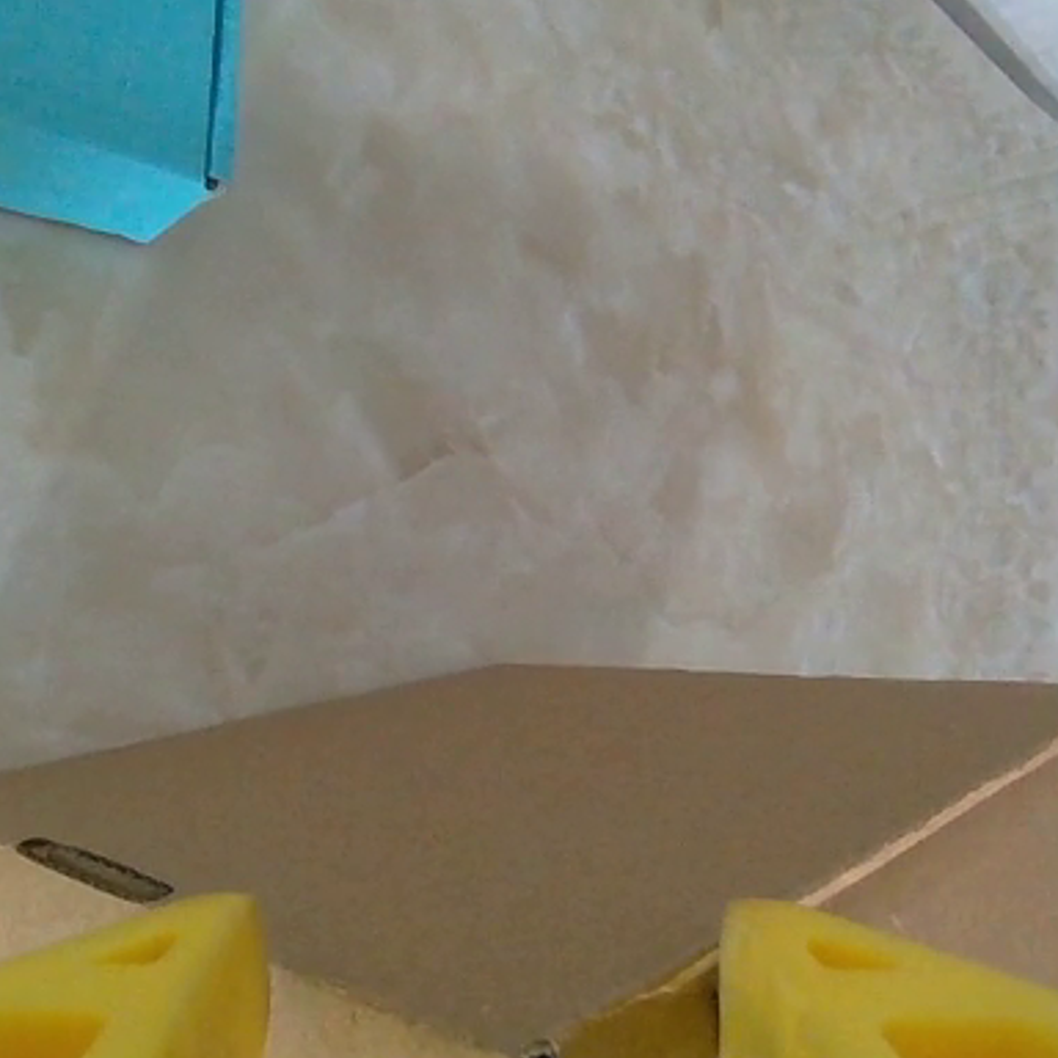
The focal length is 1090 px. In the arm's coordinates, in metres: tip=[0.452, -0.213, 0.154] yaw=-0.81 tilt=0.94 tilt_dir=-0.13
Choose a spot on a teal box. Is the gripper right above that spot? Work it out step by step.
Teal box: at (17, 50)
Where the gripper would land: (489, 953)
Error right in the picture ≈ -0.002 m
Error up in the picture ≈ 0.122 m
Picture right, in the arm's axes = (cos(yaw), sin(yaw)) = (cos(-0.81), sin(-0.81)) = (0.689, -0.724)
Picture up, in the arm's axes = (-sin(yaw), cos(yaw)) = (0.724, 0.689)
Move = error right · picture right + error up · picture up = -0.002 · (0.689, -0.724) + 0.122 · (0.724, 0.689) = (0.087, 0.086) m
Goal = tip + move = (0.452, -0.213) + (0.087, 0.086) = (0.539, -0.127) m
Distance to move = √(0.087² + 0.086²) = 0.122 m
Lined up (within 0.02 m)? 0.122 ≥ 0.02, so no
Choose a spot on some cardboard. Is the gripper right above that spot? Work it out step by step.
Cardboard: at (494, 863)
Where the gripper would land: (489, 953)
Error right in the picture ≈ 0.023 m
Error up in the picture ≈ 0.002 m
Picture right, in the arm's axes = (cos(yaw), sin(yaw)) = (cos(-0.81), sin(-0.81)) = (0.689, -0.724)
Picture up, in the arm's axes = (-sin(yaw), cos(yaw)) = (0.724, 0.689)
Move = error right · picture right + error up · picture up = 0.023 · (0.689, -0.724) + 0.002 · (0.724, 0.689) = (0.017, -0.015) m
Goal = tip + move = (0.452, -0.213) + (0.017, -0.015) = (0.469, -0.228) m
Distance to move = √(0.017² + (-0.015)²) = 0.023 m
Lined up (within 0.02 m)? 0.023 ≥ 0.02, so no
